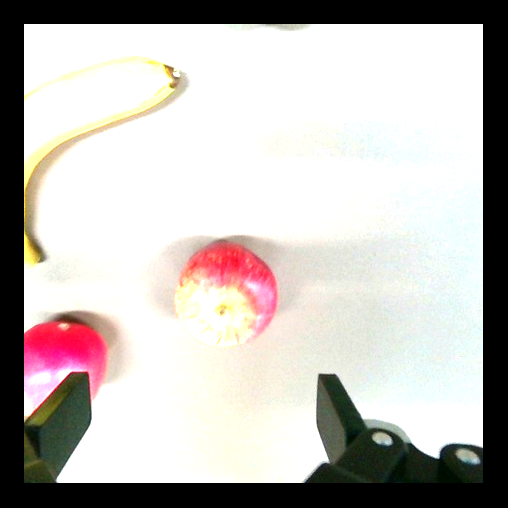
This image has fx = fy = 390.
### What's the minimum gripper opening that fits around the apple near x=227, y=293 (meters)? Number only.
0.072

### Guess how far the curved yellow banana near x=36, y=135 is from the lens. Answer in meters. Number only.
0.254

